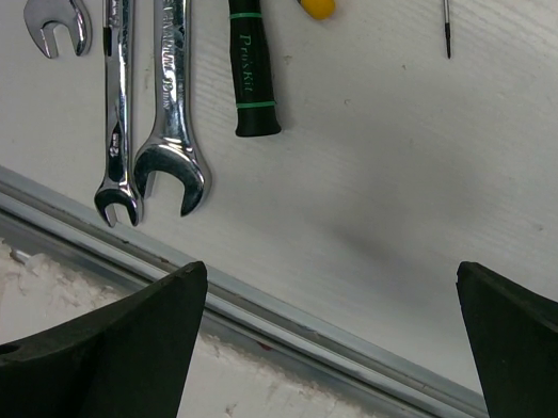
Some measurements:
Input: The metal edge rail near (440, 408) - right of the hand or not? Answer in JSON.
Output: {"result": true}
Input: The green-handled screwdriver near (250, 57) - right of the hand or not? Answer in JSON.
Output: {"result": false}
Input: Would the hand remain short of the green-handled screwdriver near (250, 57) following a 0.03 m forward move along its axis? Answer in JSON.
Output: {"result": true}
